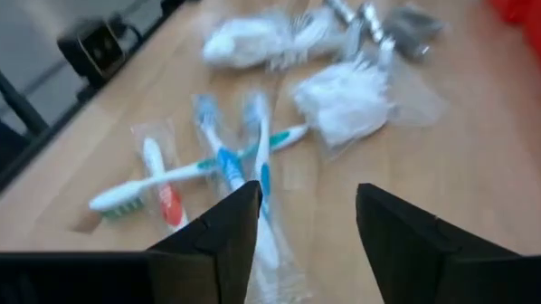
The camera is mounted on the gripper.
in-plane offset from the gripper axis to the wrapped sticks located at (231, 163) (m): left 0.041 and down 0.028
